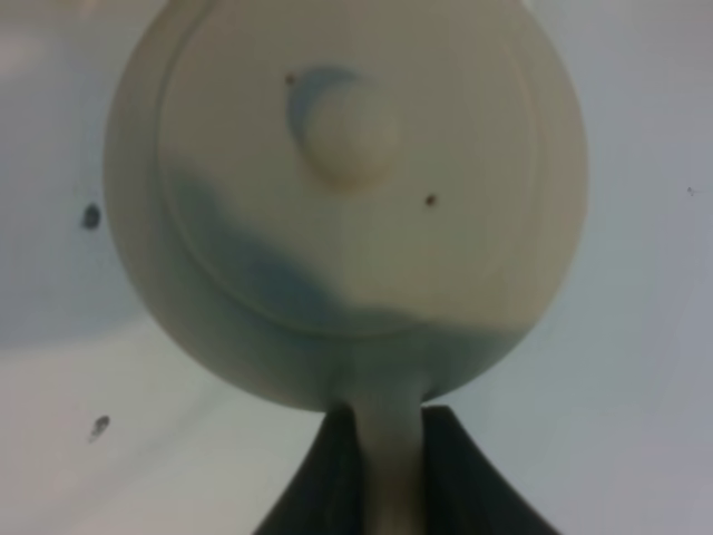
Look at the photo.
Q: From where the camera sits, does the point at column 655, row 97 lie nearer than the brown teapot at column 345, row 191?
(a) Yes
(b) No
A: b
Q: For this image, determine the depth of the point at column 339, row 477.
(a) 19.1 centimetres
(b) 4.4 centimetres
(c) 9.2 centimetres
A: c
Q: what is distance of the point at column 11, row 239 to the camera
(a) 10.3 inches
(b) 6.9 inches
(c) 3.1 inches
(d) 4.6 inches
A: b
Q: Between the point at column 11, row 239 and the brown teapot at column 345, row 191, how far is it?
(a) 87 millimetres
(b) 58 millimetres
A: a
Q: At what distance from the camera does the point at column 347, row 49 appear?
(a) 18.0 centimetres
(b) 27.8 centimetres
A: a
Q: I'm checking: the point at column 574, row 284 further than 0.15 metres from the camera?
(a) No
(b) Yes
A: b
